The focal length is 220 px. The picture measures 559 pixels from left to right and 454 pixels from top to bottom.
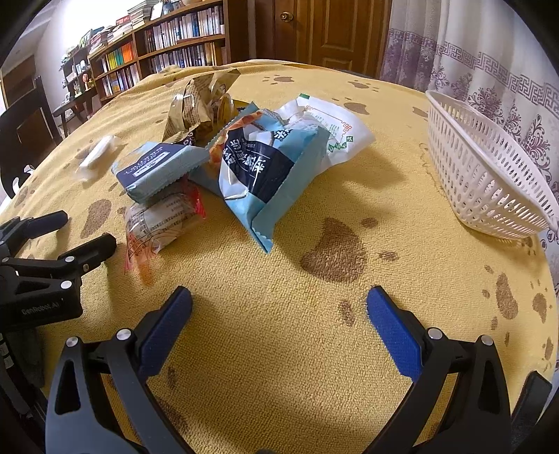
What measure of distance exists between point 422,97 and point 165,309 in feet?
1.844

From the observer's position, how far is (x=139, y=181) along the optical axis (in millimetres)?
110

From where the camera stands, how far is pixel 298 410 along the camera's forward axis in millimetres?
75

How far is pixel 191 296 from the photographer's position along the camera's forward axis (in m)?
0.110

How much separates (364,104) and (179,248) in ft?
1.022

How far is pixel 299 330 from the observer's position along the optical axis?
10.0 cm

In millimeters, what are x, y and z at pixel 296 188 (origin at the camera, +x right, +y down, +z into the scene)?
(11, -23, 117)

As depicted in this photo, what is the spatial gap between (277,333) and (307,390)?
0.112 feet

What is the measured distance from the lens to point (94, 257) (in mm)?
105

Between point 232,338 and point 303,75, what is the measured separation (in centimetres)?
44.5

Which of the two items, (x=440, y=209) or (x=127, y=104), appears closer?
(x=440, y=209)

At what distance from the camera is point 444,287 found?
0.107m

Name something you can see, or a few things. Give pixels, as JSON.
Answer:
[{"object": "white basket", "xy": [489, 167]}]

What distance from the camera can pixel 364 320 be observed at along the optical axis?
101mm

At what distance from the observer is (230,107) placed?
17.9cm

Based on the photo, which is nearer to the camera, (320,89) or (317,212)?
(317,212)

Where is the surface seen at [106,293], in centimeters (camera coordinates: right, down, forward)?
(-11.7, 4.4, 10.7)

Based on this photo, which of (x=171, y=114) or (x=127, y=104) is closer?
(x=171, y=114)
